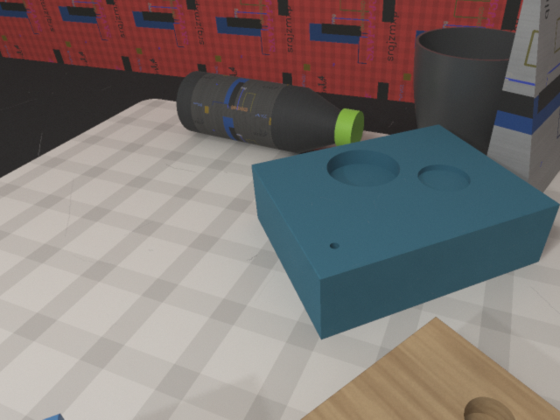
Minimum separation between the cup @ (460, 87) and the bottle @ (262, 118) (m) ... 0.044m
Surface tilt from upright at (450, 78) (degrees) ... 3°
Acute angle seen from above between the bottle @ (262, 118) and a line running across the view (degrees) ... 28°
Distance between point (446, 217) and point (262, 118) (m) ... 0.176m
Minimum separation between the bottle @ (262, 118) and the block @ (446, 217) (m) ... 0.032m
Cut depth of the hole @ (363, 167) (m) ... 0.010m
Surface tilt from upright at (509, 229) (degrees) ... 0°
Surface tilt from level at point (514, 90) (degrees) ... 90°
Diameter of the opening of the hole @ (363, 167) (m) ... 0.044m
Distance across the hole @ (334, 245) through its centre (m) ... 0.005m
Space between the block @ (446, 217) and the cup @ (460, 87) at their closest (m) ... 0.018m
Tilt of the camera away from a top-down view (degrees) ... 54°
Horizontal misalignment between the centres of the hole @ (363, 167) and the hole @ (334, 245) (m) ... 0.075m
